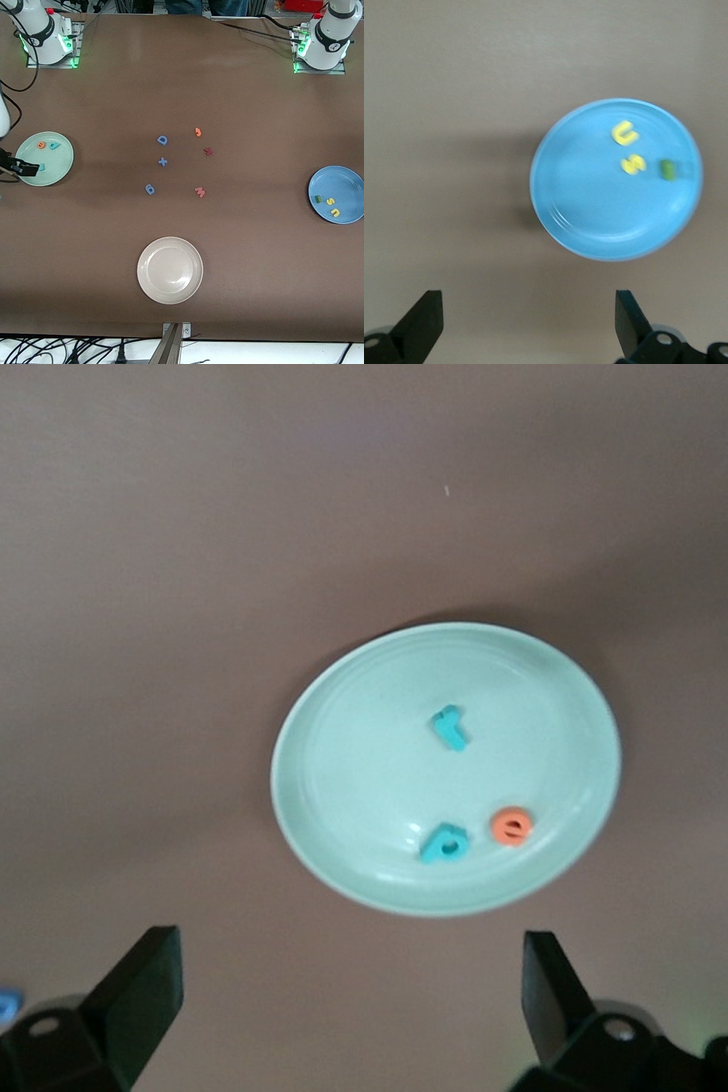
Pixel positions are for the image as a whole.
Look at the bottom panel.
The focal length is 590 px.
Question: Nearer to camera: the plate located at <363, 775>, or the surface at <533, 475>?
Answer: The surface at <533, 475>

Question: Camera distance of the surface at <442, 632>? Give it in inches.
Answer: 11.7 inches

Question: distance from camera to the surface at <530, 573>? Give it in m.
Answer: 0.296 metres

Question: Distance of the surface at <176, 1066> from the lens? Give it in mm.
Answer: 511 millimetres

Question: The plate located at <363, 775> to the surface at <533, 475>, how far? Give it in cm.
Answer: 18.8 centimetres

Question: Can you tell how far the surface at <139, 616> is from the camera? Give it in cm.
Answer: 31.5 centimetres

